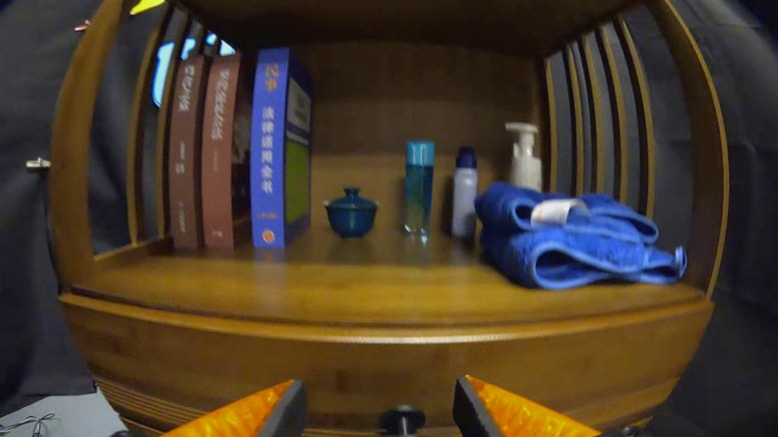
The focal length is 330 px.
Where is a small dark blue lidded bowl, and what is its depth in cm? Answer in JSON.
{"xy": [351, 212], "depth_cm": 39.1}
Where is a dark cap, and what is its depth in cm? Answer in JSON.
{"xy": [467, 159], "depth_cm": 40.4}
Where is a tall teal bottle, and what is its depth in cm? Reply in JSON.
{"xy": [420, 187], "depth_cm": 40.5}
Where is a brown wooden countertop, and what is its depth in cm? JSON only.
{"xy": [332, 286], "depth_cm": 22.9}
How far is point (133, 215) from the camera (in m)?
0.256
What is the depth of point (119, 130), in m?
0.706
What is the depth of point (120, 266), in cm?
23.4
